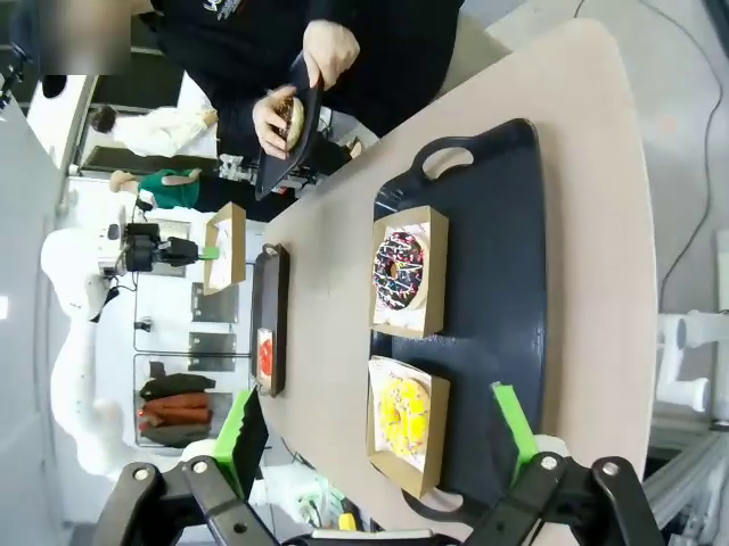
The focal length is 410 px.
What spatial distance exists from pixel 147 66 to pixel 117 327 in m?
3.084

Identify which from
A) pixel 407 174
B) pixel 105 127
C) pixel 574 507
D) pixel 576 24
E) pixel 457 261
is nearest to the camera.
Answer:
pixel 574 507

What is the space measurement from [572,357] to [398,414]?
0.225 meters

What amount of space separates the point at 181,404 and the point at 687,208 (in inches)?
152.54

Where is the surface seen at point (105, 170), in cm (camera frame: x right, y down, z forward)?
(-292.7, -126.6, 389.0)

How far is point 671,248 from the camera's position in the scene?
919 mm

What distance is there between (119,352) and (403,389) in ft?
13.470

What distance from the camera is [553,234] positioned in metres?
0.336

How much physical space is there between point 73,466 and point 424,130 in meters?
4.656

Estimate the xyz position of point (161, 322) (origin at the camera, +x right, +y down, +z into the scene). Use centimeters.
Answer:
(-211.5, 41.0, 390.9)

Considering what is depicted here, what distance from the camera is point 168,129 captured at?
210.8cm

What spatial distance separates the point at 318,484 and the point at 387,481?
2.071 ft

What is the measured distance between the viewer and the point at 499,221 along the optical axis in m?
0.390

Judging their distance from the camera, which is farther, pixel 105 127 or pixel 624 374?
pixel 105 127

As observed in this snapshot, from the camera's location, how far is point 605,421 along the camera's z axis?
27.2 cm

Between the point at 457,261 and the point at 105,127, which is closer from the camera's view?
the point at 457,261

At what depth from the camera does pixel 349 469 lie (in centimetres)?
64.8

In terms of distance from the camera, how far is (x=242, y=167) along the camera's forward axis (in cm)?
310.2

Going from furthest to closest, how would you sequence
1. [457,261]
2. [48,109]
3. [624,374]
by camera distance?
[48,109]
[457,261]
[624,374]

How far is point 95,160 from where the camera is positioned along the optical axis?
3877 millimetres

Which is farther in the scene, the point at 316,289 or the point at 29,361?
the point at 29,361

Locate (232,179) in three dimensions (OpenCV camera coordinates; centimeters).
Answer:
(-105.8, -82.3, 310.6)

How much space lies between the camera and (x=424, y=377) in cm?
44.6
